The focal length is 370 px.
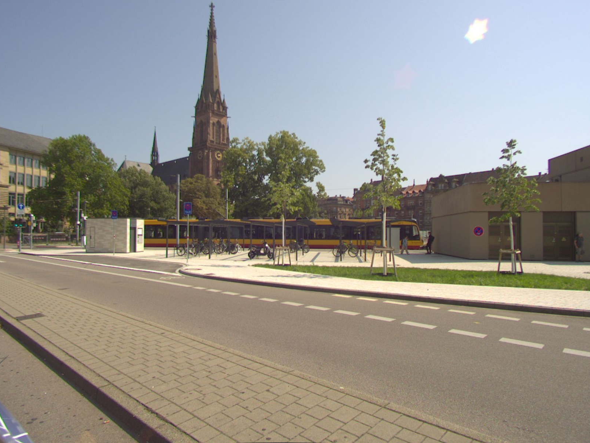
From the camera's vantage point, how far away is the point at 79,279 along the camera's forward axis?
13015 millimetres

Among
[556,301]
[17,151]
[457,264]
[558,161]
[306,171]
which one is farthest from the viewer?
[17,151]

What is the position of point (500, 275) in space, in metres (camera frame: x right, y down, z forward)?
(8.54, 2.18, 15.66)

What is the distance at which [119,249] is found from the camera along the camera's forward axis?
2965 cm

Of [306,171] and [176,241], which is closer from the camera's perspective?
[176,241]

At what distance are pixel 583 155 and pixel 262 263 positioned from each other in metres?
23.6

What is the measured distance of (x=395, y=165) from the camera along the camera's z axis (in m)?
14.2

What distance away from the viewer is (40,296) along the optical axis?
796 centimetres

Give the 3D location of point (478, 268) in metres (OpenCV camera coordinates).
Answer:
(9.41, 2.35, 19.27)

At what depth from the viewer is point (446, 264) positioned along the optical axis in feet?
68.6

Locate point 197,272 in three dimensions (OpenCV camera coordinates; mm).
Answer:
(-4054, 2062, 15188)

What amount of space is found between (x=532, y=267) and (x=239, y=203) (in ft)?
188

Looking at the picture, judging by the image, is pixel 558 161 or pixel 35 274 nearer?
pixel 35 274

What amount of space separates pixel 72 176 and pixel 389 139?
70.3 m

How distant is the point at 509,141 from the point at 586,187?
9945 millimetres

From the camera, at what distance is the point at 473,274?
16029 mm

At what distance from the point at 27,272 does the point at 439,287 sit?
53.8ft

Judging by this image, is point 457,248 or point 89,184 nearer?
point 457,248

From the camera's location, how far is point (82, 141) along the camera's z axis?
2782 inches

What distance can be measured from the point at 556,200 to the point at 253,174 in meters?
57.2

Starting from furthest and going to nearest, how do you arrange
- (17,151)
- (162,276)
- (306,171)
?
1. (17,151)
2. (306,171)
3. (162,276)

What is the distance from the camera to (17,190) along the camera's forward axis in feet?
255

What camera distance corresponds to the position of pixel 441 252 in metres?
28.7
